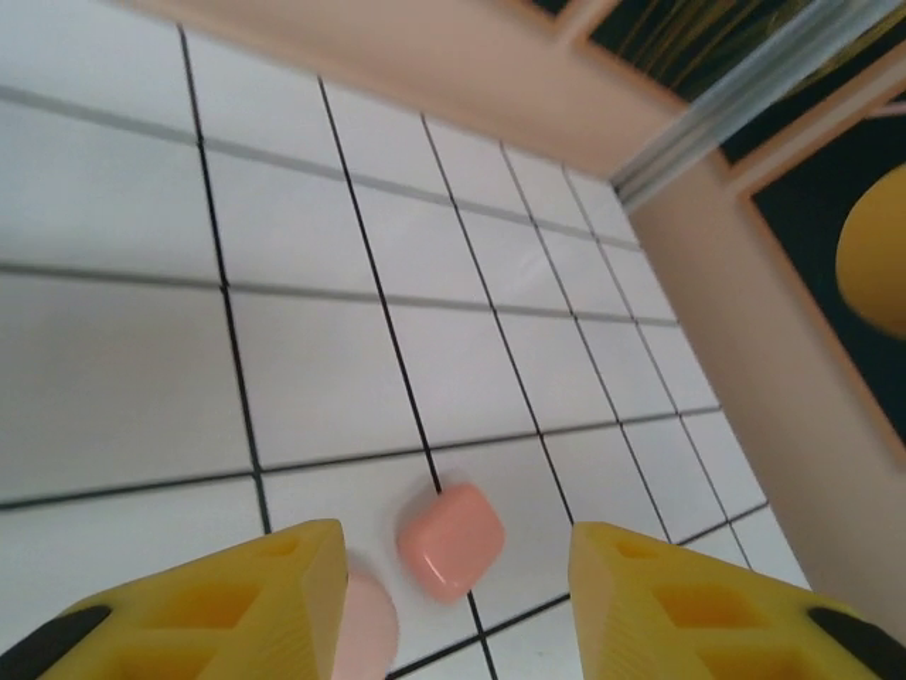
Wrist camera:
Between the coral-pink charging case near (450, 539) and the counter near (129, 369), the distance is 6.6 inches.
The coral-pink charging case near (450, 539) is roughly 2.2 inches across.
